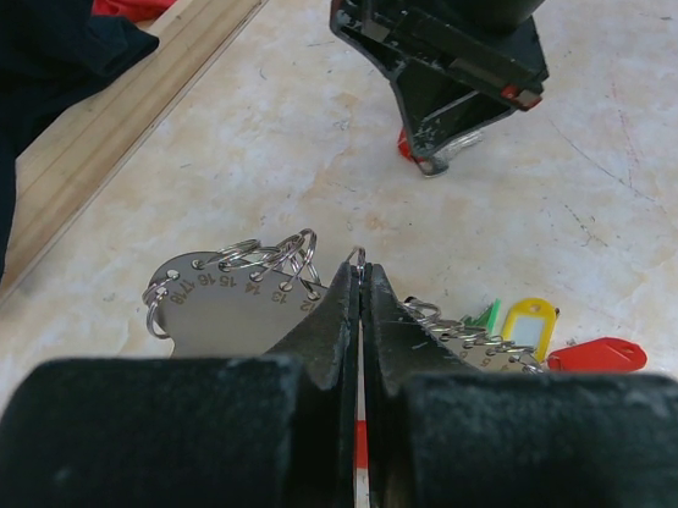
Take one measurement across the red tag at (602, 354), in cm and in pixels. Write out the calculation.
Real size ≈ 4.1 cm
Opposite edges: (550, 354), (645, 354)
Apparent size = 645 - 550 = 95 px
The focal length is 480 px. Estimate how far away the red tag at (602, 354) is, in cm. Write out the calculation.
Depth = focal length * real size / apparent size = 480 * 4.1 / 95 = 20.7 cm
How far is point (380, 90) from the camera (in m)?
0.351
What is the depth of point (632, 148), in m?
0.284
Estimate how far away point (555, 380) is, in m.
0.033
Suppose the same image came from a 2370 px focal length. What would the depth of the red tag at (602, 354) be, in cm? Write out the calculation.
Depth = focal length * real size / apparent size = 2370 * 4.1 / 95 = 102.3 cm
